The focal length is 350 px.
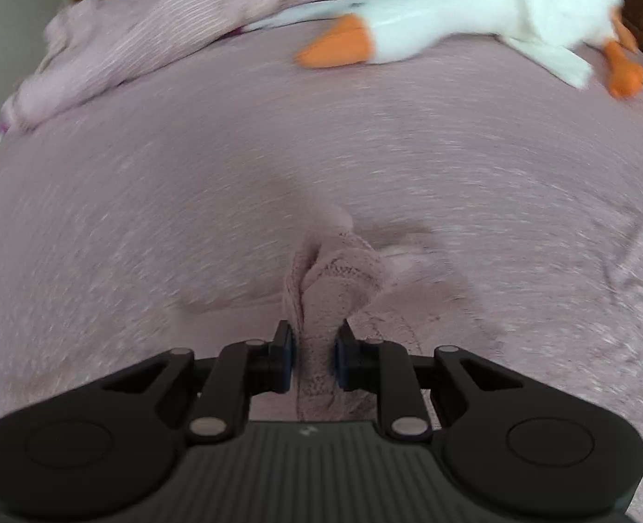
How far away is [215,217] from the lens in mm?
340

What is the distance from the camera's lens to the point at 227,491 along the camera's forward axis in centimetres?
4.3

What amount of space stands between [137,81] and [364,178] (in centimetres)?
48.6

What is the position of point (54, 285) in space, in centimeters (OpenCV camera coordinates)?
(-30.3, 3.1, 30.7)

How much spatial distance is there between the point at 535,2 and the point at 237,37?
1.995ft

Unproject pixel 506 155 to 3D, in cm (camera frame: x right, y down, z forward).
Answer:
(22.3, -12.5, 35.8)

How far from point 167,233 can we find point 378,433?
33.0 cm

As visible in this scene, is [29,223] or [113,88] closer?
[29,223]

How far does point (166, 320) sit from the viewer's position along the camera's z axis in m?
0.285

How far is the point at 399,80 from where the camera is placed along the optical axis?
1.449 ft

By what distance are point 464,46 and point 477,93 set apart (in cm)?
16.6

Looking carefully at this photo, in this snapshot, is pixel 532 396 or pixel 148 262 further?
pixel 148 262

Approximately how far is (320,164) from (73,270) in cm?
30.5

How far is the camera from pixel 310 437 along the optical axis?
0.189 ft

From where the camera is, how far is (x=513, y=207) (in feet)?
1.041

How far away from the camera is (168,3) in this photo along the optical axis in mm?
483

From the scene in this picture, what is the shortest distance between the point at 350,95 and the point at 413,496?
464 mm

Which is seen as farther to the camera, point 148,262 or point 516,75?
point 516,75

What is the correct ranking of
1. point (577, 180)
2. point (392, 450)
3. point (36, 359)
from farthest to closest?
point (577, 180) > point (36, 359) > point (392, 450)

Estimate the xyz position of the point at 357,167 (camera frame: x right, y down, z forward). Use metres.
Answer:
(0.039, -0.100, 0.360)

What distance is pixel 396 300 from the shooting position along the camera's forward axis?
11.05 inches

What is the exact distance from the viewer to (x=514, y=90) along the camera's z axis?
0.426m

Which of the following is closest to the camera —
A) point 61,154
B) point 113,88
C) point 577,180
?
point 577,180
